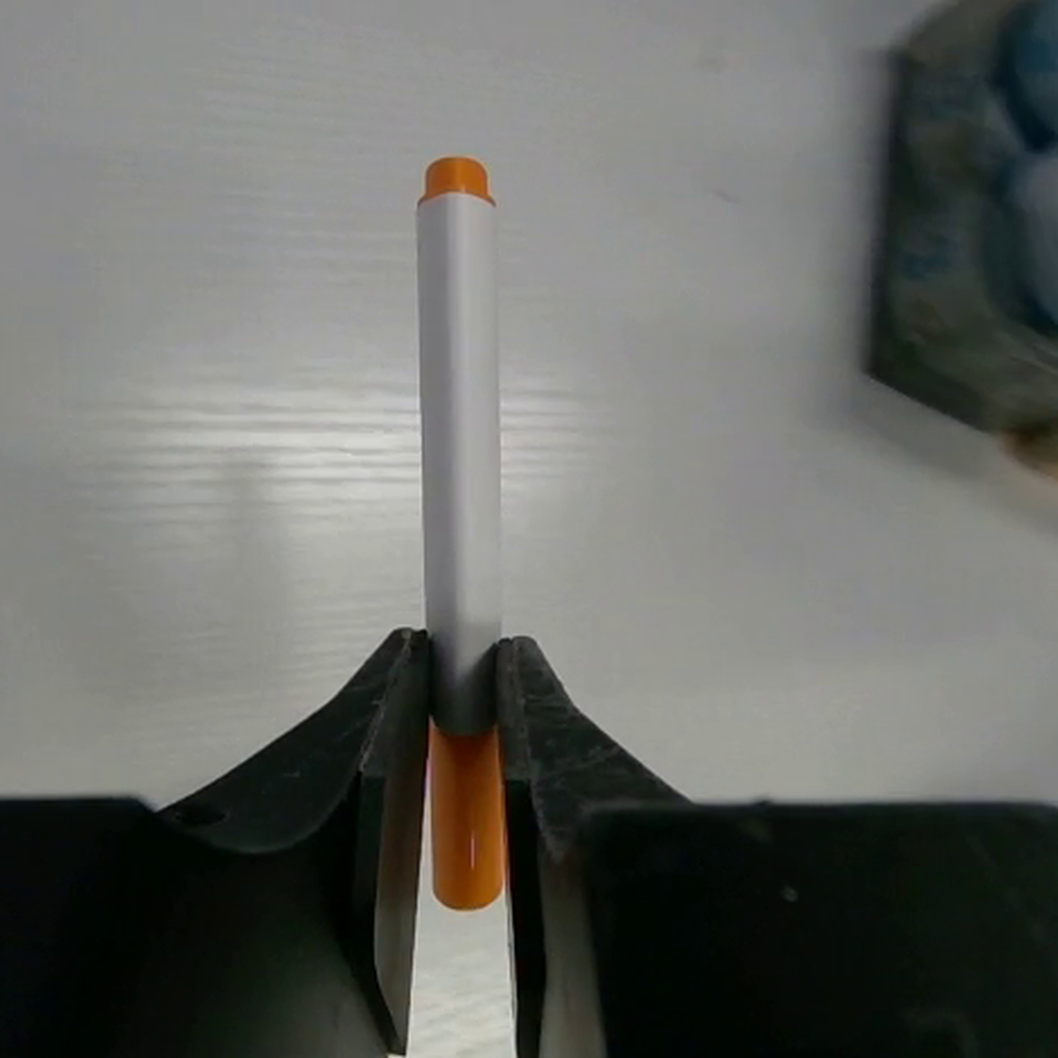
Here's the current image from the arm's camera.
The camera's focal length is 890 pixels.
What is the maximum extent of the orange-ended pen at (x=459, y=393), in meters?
0.122
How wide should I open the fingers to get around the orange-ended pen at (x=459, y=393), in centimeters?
1.2
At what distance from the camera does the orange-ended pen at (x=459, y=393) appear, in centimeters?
13.9
